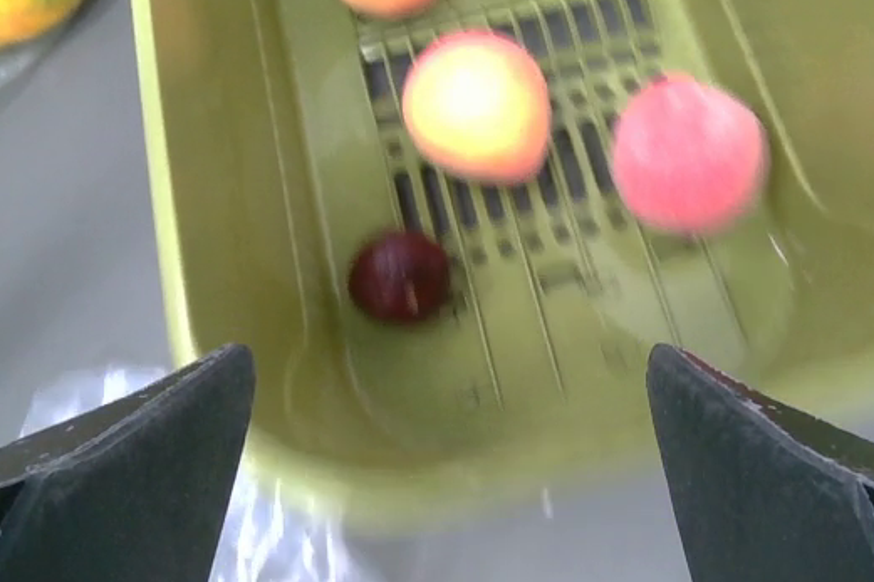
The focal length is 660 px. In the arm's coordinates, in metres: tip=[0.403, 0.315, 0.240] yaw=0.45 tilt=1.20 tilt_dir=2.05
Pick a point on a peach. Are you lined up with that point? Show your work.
Peach: at (475, 91)
Going straight down, the gripper lands at: (490, 430)
Offset right in the picture ≈ -0.002 m
Offset up in the picture ≈ 0.150 m
Picture right, in the arm's axes = (cos(yaw), sin(yaw)) = (cos(0.45), sin(0.45)) = (0.900, 0.435)
Picture up, in the arm's axes = (-sin(yaw), cos(yaw)) = (-0.435, 0.900)
Move = offset right × picture right + offset up × picture up = -0.002 × (0.900, 0.435) + 0.150 × (-0.435, 0.900) = (-0.067, 0.134) m
Goal = tip + move = (0.403, 0.315) + (-0.067, 0.134) = (0.336, 0.449) m
Distance to move = √((-0.067)² + 0.134²) = 0.150 m
Lined up (within 0.02 m)? 0.150 ≥ 0.02, so no
